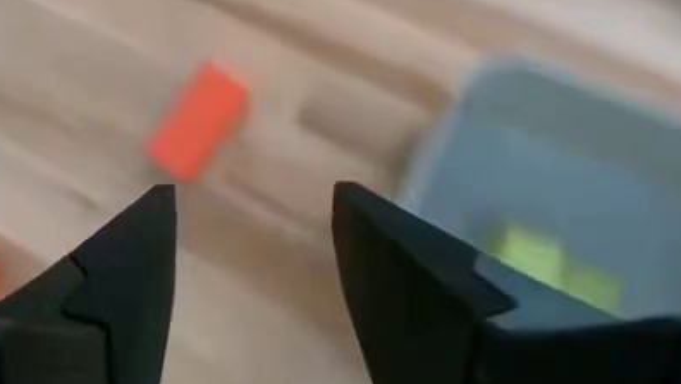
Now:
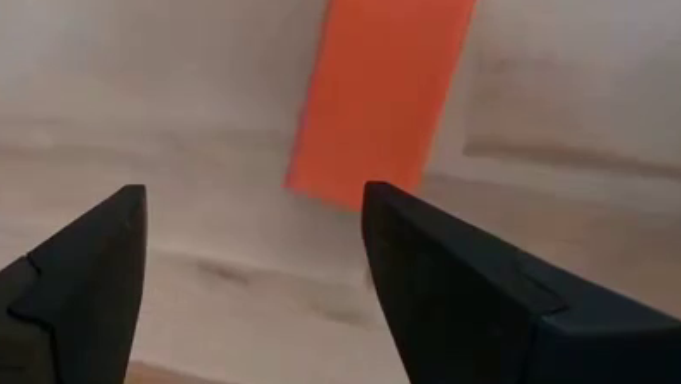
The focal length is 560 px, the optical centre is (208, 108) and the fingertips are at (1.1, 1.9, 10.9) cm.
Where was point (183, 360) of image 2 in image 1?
[33, 243]
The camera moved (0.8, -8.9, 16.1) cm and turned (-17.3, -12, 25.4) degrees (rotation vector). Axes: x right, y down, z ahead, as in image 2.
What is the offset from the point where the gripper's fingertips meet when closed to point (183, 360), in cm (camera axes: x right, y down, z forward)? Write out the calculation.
Match in image 1: (33, 243)
Lens distortion: small
With the camera's turn undone = (33, 243) rotated by (17.3, 12, -25.4) degrees = (190, 107)
Shift in y = 107 - 360 = -253 px
Pixels from centre = 107 - 108 = -1 px
Depth = (focal length * move down - pixels from centre * move ahead) / shift = (560 * (-8.9) - (-1) * 16.1) / (-253) = (-4984 - (-16.1)) / (-253) = -4967.9 / (-253) = 19.6 cm
Right of the camera = (x - centre x) * depth / focal length = (183 - 208) * 19.6 / 560 = -0.9 cm
Down from the camera = (y - centre y) * depth / focal length = (360 - 108) * 19.6 / 560 = 8.8 cm
Offset = (right, down, depth) - fingertips = (-0.9, 8.8, 19.6) - (1.1, 1.9, 10.9) = (-2.0, 6.9, 8.7) cm
Would the fingertips close on that exact spot? no
